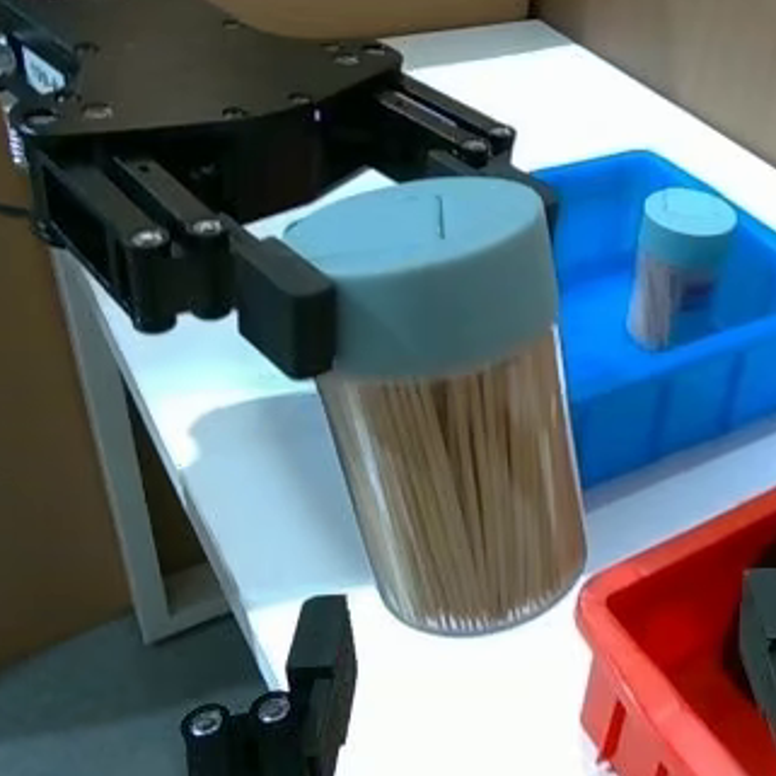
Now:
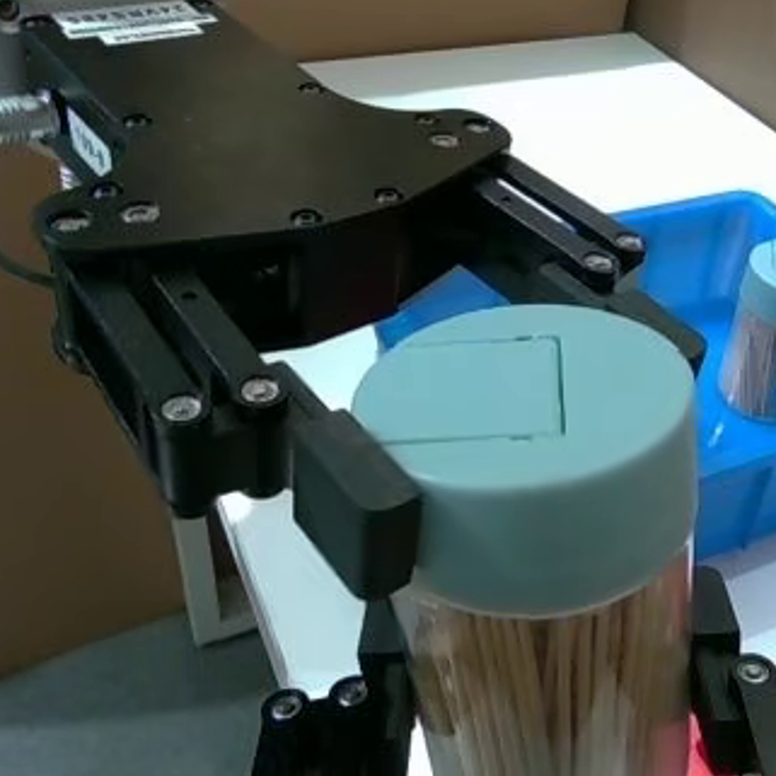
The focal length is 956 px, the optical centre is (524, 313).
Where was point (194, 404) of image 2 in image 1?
[156, 237]
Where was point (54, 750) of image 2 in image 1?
[8, 757]
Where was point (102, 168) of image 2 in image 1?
[57, 90]
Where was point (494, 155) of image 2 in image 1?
[389, 72]
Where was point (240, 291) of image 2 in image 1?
[183, 175]
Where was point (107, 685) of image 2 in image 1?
[58, 689]
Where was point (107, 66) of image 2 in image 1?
[54, 9]
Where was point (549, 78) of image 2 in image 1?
[459, 64]
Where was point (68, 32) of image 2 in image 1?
out of view
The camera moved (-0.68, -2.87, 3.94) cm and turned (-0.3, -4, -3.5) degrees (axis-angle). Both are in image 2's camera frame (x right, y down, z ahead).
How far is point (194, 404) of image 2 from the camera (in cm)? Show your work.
In image 1: (156, 237)
Lens distortion: small
With the camera's turn undone = (156, 237) rotated by (0.3, 4, 3.5) degrees = (236, 214)
Parallax in y = 214 − 404 = -190 px
Pixels from centre = 214 − 313 = -99 px
Depth = (focal length × move down − pixels from centre × move ahead) / parallax = (956 × (-2.87) − (-99) × 3.94) / (-190) = (-2743.72 − (-390.06)) / (-190) = -2353.66 / (-190) = 12.4 cm
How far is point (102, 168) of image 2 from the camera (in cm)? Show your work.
In image 1: (57, 90)
Lens distortion: small
With the camera's turn undone = (57, 90) rotated by (0.3, 4, 3.5) degrees = (151, 66)
Parallax in y = 66 − 168 = -102 px
Pixels from centre = 66 − 313 = -247 px
Depth = (focal length × move down − pixels from centre × move ahead) / parallax = (956 × (-2.87) − (-247) × 3.94) / (-102) = (-2743.72 − (-973.18)) / (-102) = -1770.54 / (-102) = 17.4 cm
